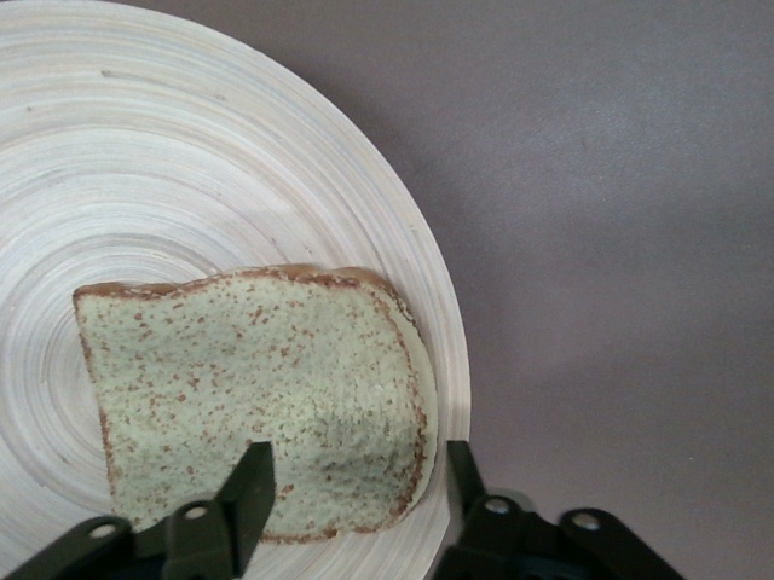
- Is the plate @ (x=167, y=156) to the right or left of the gripper in the image?
- left
- is the bread @ (x=305, y=359) right of the gripper? Reply YES or NO.
- NO
- Direction in the image for moving the bread @ (x=305, y=359) to the plate @ (x=167, y=156)? Answer up or down.
- up
